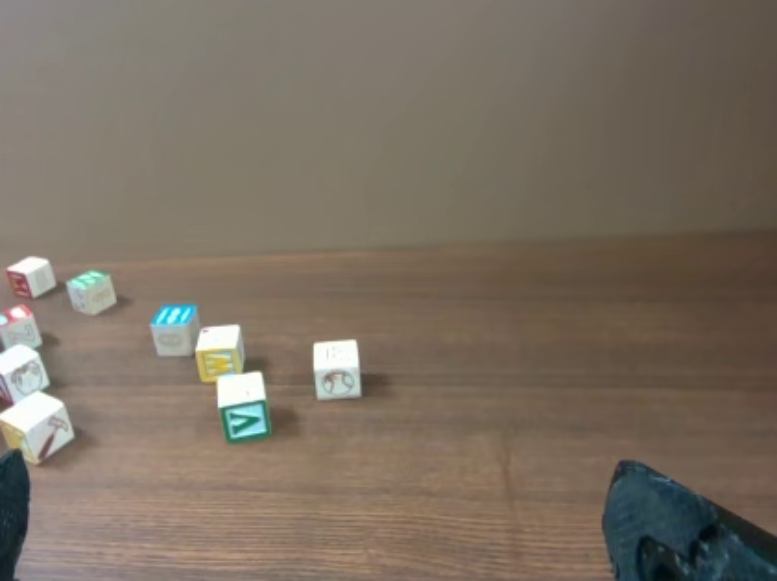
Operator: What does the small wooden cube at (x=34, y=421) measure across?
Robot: 4.0 cm
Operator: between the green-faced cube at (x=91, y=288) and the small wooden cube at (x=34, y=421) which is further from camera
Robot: The green-faced cube
